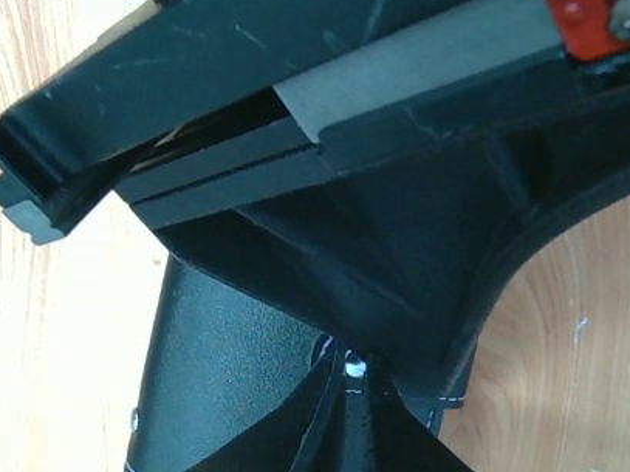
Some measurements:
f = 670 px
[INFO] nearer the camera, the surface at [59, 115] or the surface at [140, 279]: surface at [59, 115]
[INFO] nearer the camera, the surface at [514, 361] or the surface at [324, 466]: surface at [324, 466]
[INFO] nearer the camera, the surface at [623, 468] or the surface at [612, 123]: surface at [612, 123]
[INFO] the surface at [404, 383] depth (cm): 14
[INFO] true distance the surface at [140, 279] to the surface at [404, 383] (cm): 9
